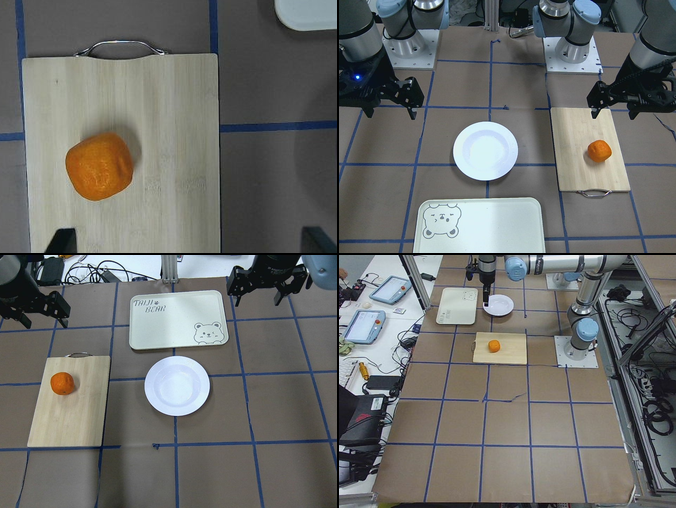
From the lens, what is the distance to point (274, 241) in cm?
48.3

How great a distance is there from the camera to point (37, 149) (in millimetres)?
452

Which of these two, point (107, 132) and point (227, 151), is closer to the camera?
point (107, 132)

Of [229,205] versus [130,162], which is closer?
[130,162]

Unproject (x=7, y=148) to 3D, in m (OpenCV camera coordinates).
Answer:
(-0.204, 0.028, 0.462)

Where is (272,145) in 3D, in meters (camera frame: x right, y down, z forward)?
(0.130, 0.023, 0.464)

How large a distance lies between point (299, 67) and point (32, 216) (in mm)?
379

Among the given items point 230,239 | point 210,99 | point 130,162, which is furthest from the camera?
point 230,239

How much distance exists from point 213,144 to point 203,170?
3.4cm

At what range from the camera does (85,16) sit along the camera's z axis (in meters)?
0.439

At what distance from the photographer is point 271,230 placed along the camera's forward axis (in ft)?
1.576

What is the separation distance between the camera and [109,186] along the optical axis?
0.399 metres

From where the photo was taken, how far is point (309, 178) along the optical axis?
47.2cm

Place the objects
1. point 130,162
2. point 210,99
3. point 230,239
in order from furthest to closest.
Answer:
point 230,239 > point 210,99 > point 130,162

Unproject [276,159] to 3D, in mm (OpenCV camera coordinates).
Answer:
(135, 40, 467)

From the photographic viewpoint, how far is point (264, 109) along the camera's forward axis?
0.457 m

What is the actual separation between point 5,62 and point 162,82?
0.642ft

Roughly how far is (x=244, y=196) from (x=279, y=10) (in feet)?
0.765

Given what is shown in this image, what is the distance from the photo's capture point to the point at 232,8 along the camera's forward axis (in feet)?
1.440

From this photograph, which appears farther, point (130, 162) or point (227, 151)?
point (227, 151)

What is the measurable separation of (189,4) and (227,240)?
30.1cm

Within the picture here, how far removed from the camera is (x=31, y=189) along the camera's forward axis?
0.459 meters

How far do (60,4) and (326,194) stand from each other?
0.407 metres
